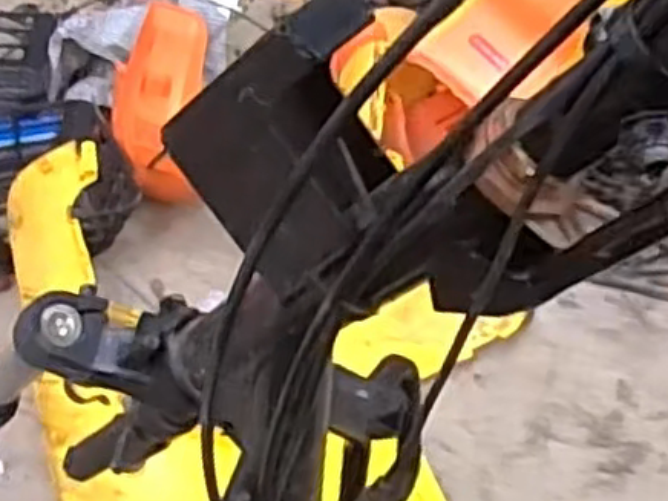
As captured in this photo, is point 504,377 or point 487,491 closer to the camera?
point 487,491

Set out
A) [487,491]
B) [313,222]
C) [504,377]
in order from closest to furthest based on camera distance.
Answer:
1. [313,222]
2. [487,491]
3. [504,377]

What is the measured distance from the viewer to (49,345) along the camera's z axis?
1.692 ft

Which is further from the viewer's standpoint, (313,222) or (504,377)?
(504,377)

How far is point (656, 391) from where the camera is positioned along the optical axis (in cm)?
141.4

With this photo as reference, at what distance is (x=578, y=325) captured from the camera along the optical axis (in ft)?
4.881

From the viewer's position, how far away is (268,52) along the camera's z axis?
1.176 ft

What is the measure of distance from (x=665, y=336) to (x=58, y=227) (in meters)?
0.888

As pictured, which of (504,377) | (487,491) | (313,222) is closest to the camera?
(313,222)

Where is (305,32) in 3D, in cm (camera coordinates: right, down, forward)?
(-1.1, -7.8, 35.0)

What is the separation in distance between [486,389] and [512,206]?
104.5cm

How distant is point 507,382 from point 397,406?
0.765m

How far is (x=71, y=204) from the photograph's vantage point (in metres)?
1.348

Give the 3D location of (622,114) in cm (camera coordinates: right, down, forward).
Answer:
(8.4, -4.1, 30.4)

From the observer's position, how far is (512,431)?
4.288 ft

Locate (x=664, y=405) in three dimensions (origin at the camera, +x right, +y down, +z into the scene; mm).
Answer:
(436, 207, 1396)

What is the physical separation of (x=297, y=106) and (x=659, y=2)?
13.3cm

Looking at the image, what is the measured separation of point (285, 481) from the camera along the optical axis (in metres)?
0.506

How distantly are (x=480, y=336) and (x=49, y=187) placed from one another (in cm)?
63.9

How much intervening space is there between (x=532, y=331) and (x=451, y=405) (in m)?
0.213

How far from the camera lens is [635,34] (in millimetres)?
288

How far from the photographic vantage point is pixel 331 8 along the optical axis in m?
0.359
